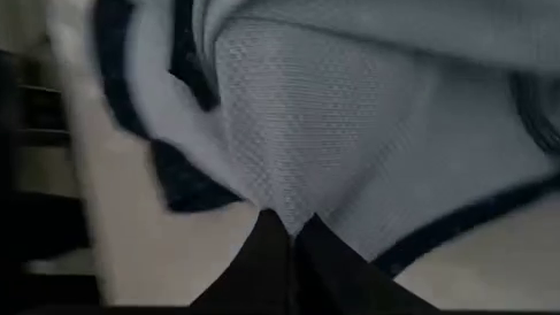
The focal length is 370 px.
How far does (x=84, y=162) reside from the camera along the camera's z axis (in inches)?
12.91

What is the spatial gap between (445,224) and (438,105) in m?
0.049

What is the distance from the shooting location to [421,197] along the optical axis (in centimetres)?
15.4

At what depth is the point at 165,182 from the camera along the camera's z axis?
0.259 meters

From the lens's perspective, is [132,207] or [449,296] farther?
[132,207]

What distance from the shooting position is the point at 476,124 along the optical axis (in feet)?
0.505

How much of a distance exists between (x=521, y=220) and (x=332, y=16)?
11.1 centimetres

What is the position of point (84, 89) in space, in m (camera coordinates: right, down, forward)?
(-0.180, -0.063, 0.329)

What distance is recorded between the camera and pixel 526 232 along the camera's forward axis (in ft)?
0.512

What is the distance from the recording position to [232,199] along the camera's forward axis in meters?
0.234

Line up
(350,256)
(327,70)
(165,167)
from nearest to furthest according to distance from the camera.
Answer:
(350,256) < (327,70) < (165,167)

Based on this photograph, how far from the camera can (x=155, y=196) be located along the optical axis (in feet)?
0.899

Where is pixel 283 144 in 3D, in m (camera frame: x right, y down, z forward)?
(0.001, -0.004, 0.116)

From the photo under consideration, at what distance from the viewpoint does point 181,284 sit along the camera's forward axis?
10.19 inches

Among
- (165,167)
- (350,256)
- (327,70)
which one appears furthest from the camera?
(165,167)

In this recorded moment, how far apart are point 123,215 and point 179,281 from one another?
79 millimetres

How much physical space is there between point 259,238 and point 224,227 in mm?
161

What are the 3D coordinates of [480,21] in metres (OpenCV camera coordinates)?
(0.072, -0.049, 0.141)

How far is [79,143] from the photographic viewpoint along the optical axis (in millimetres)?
332

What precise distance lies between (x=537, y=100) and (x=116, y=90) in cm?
26.8

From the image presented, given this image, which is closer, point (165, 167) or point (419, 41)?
point (419, 41)

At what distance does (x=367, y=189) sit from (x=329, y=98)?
0.039 m

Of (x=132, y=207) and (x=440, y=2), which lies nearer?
(x=440, y=2)
